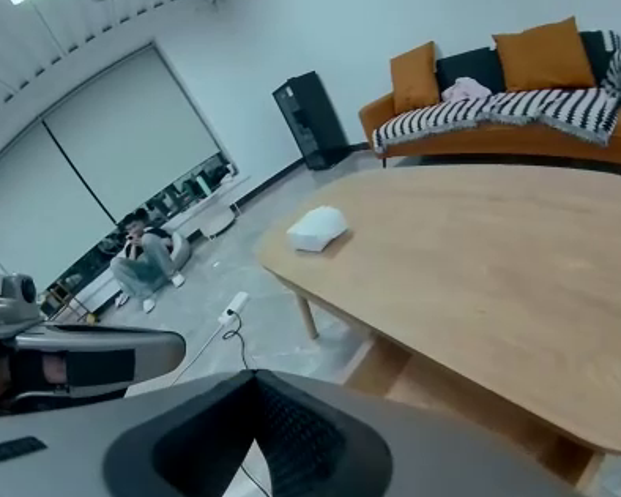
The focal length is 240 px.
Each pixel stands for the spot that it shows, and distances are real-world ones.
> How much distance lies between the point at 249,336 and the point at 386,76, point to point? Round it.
approx. 8 feet
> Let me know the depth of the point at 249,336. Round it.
approx. 3 feet
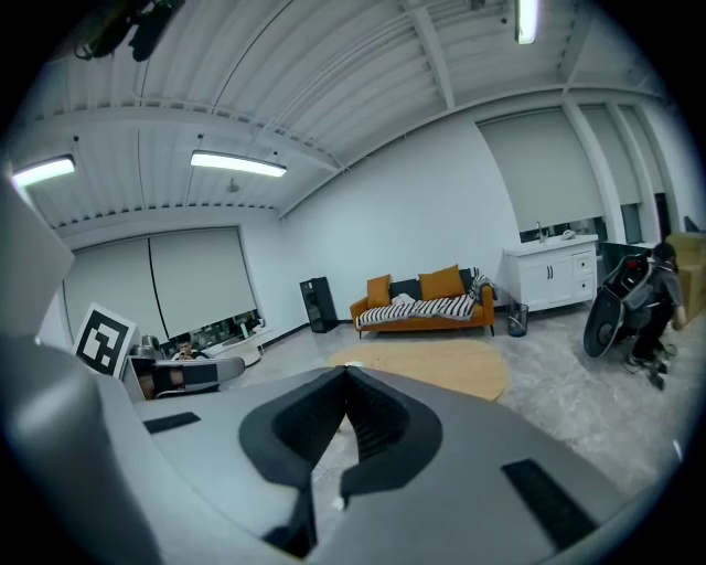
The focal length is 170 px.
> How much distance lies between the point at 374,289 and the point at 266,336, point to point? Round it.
approx. 8 feet
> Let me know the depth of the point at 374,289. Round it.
approx. 8 feet
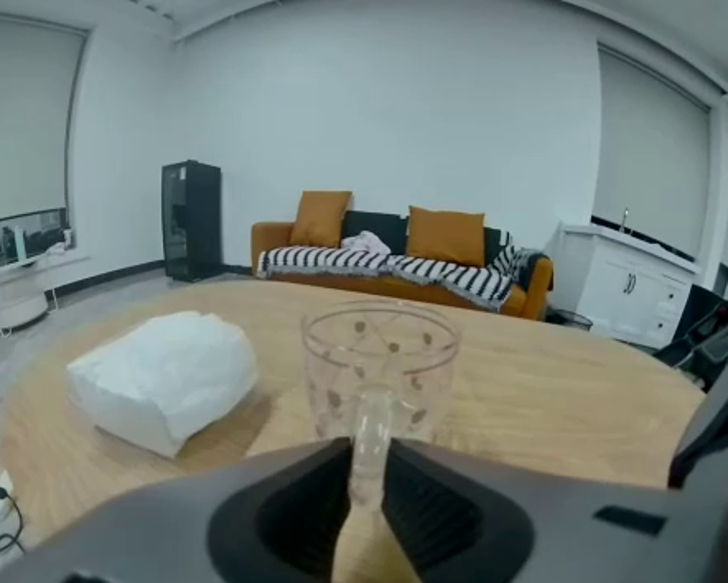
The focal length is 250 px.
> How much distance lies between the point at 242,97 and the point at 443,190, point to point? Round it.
approx. 6 feet
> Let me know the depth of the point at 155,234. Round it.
approx. 8 feet
